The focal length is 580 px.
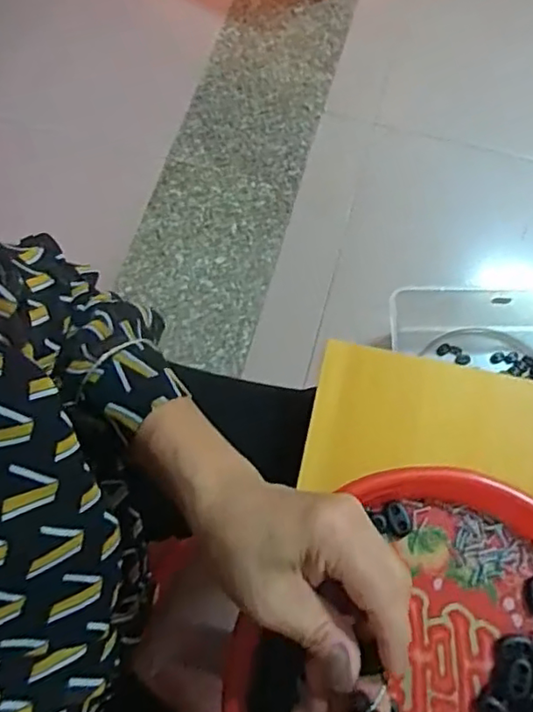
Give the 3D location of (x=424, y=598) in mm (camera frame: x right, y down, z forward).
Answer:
(100, 148, 385)

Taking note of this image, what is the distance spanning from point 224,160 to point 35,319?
2.642 ft

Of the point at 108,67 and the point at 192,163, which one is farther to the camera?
the point at 108,67

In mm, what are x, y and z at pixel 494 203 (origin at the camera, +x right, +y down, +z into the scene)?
(403, -270, 968)

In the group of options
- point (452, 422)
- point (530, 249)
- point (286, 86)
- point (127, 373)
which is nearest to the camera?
point (127, 373)

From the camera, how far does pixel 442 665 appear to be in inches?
14.82

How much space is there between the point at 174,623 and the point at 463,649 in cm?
63.1

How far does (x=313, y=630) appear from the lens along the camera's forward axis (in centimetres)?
29.7

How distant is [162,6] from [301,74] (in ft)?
1.780

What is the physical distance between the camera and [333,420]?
41.2cm

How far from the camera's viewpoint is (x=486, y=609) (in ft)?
1.239

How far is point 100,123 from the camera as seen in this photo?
157.3 centimetres

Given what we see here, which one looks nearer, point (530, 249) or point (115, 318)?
point (115, 318)

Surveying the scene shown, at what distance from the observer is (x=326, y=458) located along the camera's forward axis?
403 millimetres

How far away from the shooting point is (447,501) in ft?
1.291

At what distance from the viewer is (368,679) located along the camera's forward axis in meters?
0.300

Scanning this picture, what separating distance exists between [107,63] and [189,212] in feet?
2.461

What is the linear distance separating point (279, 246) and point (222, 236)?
10.3 cm

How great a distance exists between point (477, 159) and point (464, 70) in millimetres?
562

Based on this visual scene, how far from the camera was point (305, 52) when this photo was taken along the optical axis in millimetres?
1100

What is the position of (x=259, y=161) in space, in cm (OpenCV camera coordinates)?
(-1.2, -36.4, 104.7)

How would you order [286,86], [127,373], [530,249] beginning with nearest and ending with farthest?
[127,373] → [530,249] → [286,86]
